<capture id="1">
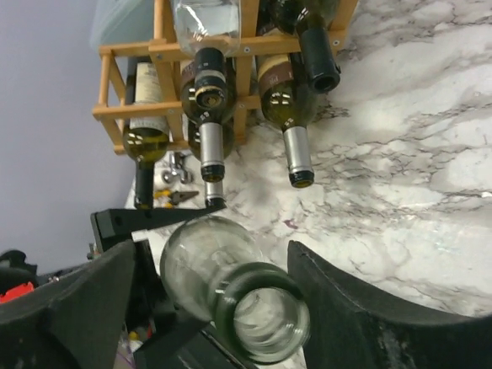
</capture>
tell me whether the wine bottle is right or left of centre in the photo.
left

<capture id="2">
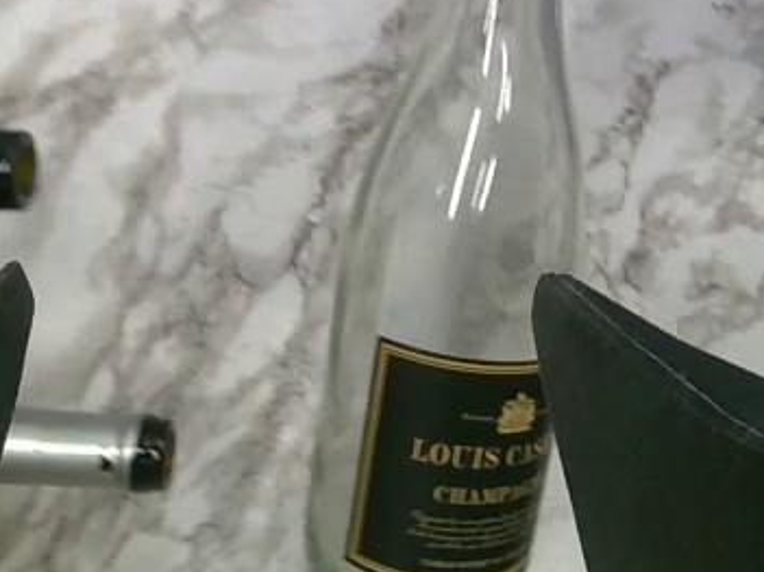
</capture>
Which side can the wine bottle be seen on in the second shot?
left

